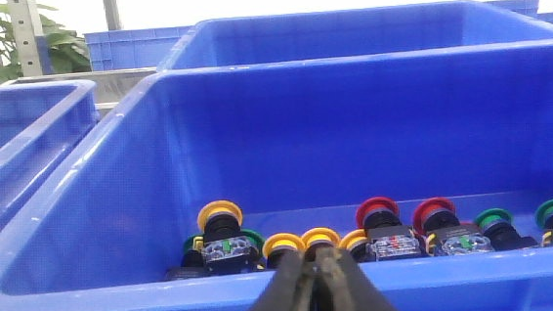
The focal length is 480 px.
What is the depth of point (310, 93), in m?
0.46
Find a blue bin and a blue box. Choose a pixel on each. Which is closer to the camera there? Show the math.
Blue bin: at (511, 127), depth ≈ 48.7 cm
Blue box: at (264, 39), depth ≈ 75.5 cm
Compare the depths: 48.7 < 75.5
Closer: blue bin
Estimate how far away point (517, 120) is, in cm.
48.4
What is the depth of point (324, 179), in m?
0.50
